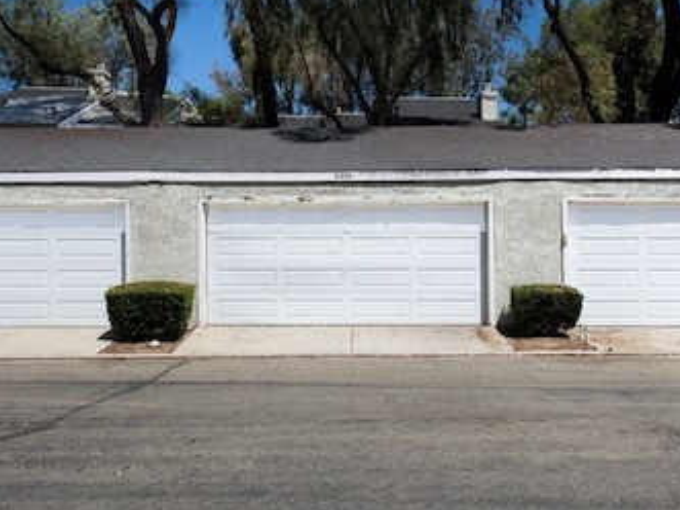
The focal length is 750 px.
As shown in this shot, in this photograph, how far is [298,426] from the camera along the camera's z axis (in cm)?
671

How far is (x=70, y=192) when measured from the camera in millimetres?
13331

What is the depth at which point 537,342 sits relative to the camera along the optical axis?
38.2ft

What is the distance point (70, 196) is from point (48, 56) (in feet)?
42.5

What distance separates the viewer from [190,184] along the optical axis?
13318 millimetres

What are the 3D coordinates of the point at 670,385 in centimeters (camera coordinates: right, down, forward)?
(373, 147, 839)

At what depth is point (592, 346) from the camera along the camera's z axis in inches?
444

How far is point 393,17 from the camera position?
20.2m

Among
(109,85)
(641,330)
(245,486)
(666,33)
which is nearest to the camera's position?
(245,486)

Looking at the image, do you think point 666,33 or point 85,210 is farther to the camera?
point 666,33

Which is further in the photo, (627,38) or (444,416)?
(627,38)

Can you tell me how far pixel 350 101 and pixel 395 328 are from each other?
16591mm

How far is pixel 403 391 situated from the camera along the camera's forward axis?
8.21m

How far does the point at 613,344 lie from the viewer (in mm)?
11460

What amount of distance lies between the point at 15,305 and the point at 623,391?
33.5ft

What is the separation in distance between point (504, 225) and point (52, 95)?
73.9ft

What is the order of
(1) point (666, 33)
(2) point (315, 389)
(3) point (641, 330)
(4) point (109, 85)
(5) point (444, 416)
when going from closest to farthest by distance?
(5) point (444, 416) → (2) point (315, 389) → (3) point (641, 330) → (1) point (666, 33) → (4) point (109, 85)

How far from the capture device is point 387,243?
43.4ft

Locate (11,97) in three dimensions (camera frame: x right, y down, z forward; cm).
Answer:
(-1280, -614, 2936)

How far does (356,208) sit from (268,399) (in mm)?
5949

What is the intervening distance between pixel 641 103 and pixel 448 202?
1280 cm

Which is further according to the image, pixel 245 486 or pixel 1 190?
pixel 1 190

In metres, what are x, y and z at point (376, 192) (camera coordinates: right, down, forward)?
(0.66, -1.11, 13.18)
